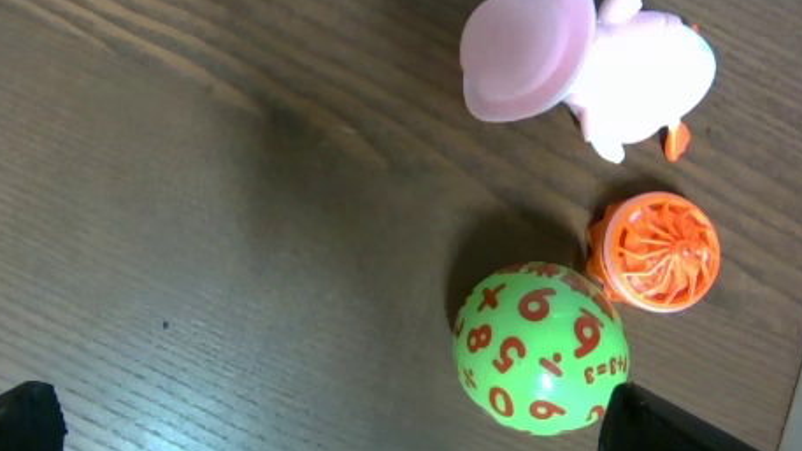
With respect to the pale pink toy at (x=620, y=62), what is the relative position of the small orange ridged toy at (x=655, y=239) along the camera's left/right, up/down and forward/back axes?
0.8 in right; 2.9 in down; 0.3 in forward

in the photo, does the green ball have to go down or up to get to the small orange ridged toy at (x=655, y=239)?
Up

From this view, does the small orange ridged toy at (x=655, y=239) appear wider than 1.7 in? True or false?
True

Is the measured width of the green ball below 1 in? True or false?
False

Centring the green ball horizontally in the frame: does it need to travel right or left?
Left

